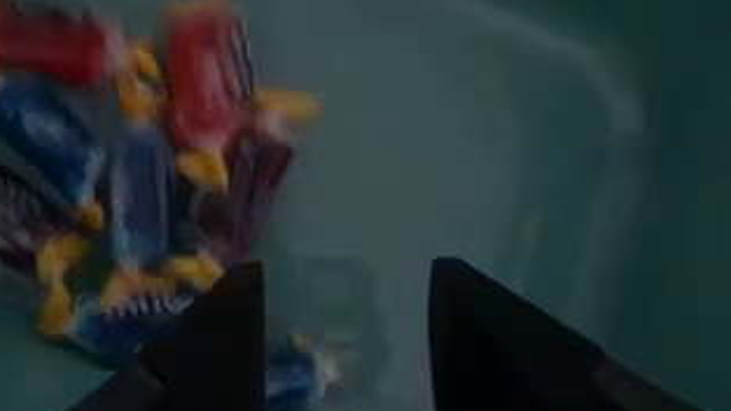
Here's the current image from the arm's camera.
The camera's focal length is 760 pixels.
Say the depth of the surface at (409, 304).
19.4 centimeters

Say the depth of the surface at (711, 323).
17.9 centimeters

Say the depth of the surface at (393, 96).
19.4 centimeters

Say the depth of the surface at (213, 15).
17.4 centimeters

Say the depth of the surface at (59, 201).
16.2 centimeters

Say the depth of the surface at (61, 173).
15.9 centimeters

